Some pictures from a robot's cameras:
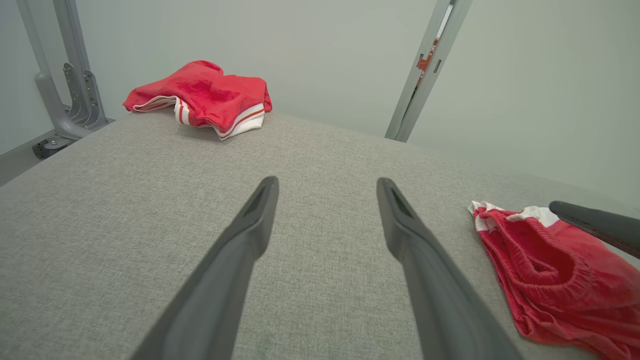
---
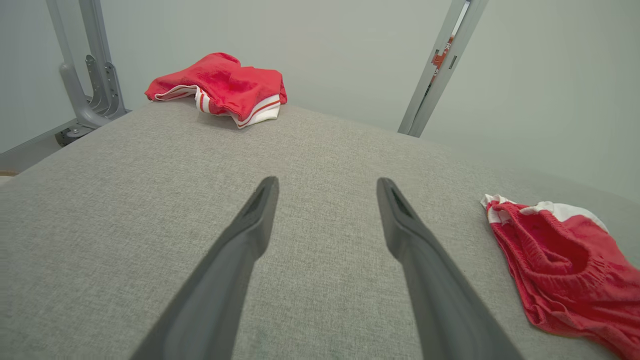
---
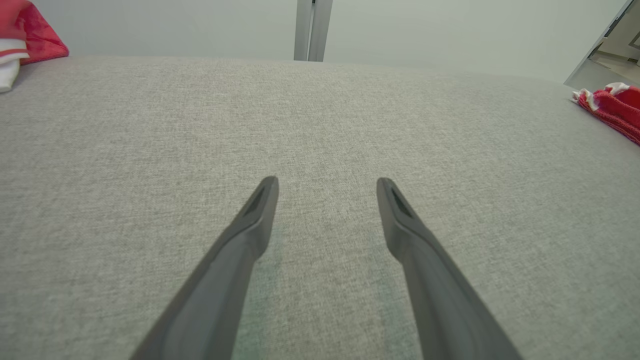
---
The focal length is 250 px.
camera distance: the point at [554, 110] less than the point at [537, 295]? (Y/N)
N
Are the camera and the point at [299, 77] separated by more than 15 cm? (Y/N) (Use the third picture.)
Y
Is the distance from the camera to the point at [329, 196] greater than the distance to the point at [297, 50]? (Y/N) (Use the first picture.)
N
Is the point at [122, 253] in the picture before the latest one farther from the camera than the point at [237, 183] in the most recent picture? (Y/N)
Y
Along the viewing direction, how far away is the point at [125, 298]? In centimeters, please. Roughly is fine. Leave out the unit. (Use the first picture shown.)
16
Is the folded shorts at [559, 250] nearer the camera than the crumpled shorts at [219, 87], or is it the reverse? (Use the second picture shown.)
folded shorts
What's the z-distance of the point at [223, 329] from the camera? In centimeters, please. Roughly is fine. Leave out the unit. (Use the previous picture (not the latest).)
6
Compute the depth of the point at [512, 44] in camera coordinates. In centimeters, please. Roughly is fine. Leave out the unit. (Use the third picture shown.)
72
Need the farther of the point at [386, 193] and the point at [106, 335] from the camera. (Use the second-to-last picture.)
point at [106, 335]
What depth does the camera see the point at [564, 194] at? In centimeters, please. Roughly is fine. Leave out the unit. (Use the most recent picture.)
18
